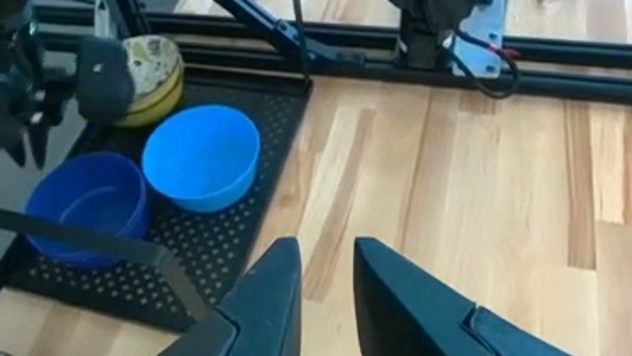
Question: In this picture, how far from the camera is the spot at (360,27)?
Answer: 68.0 cm

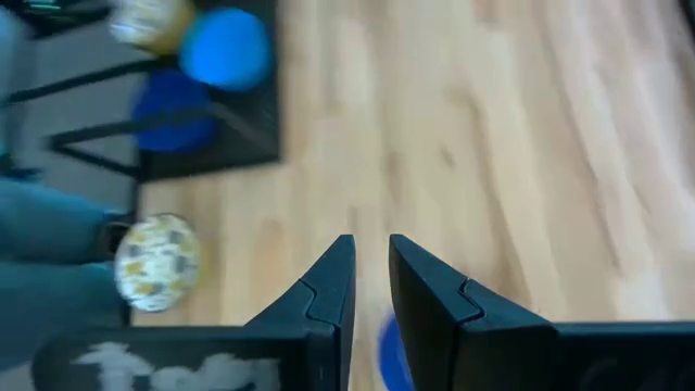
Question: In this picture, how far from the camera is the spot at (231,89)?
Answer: 50.3 cm

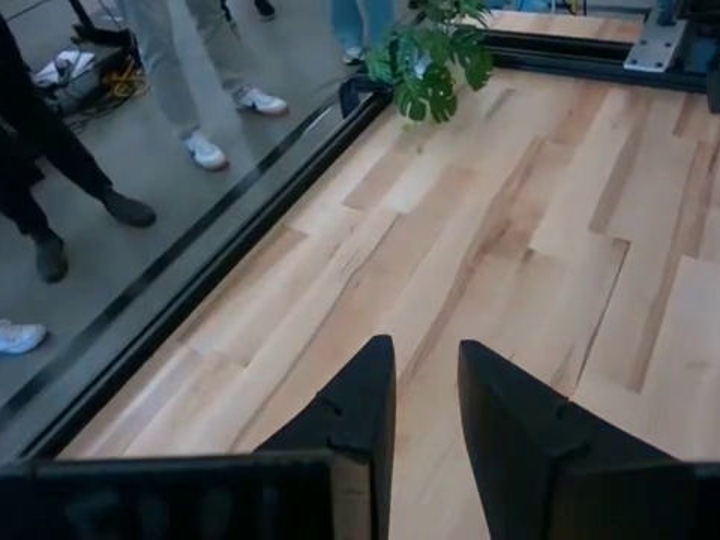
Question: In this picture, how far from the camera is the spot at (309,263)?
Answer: 51.8 cm

